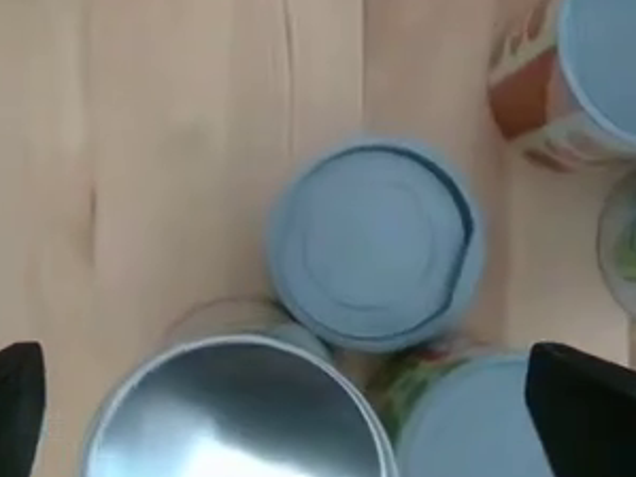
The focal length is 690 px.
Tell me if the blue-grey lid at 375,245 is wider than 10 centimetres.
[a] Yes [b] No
b
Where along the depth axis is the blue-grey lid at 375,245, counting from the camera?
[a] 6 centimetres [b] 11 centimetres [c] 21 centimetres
c
